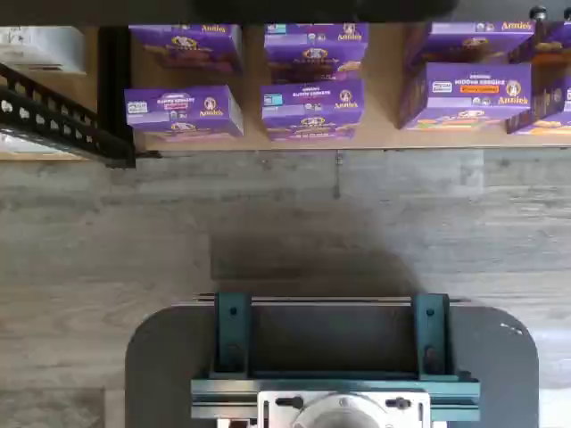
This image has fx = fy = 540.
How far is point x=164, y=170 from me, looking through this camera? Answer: Close to 101.1 centimeters.
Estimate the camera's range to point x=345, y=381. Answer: Looks like 59.6 centimeters.
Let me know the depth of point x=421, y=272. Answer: Approximately 99.3 centimeters.
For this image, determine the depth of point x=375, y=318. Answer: Roughly 67.1 centimeters.
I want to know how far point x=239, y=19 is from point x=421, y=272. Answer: It comes to 74.7 centimeters.
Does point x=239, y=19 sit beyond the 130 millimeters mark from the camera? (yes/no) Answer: Yes
